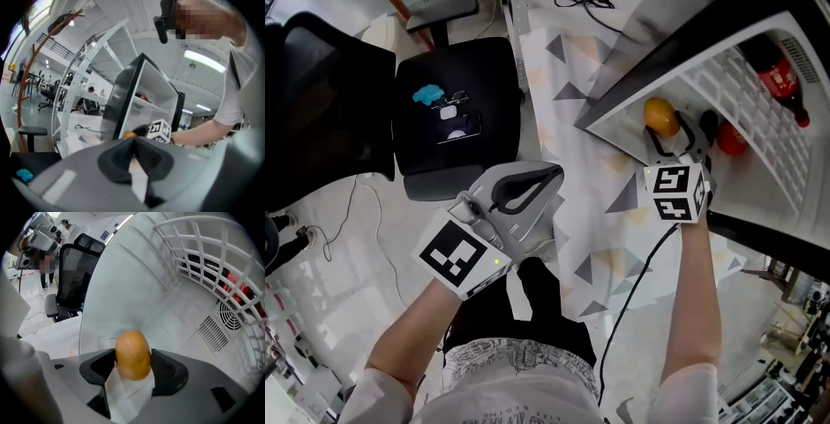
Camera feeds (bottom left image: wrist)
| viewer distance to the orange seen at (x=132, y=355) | 9 cm. |
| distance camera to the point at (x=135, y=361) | 9 cm. |
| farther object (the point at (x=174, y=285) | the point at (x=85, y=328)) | The point at (x=174, y=285). |
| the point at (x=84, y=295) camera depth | 60 cm. |
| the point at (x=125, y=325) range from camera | 20 cm. |
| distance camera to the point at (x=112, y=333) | 16 cm. |
